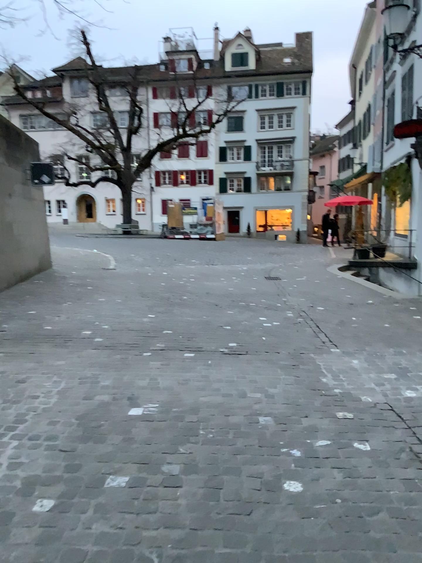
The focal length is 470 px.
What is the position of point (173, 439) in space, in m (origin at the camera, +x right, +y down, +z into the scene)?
(-0.22, 0.99, 2.81)

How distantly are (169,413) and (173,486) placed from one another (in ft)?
2.91

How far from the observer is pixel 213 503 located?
218 centimetres

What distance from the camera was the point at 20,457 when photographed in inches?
101

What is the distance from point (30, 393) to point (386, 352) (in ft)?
11.0

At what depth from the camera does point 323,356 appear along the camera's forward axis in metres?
4.59

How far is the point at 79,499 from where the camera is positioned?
86.2 inches

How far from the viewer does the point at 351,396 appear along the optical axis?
3578 millimetres

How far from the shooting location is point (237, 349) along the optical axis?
4.78 metres

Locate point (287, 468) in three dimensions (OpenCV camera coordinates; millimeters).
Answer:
(421, 1043, 2518)

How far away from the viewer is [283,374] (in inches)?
160

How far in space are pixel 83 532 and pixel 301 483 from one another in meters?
1.08

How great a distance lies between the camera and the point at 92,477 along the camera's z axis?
2373 millimetres

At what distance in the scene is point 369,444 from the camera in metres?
2.81

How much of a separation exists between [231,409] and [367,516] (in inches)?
51.8

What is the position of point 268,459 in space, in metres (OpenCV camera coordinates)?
(0.32, 1.03, 2.61)
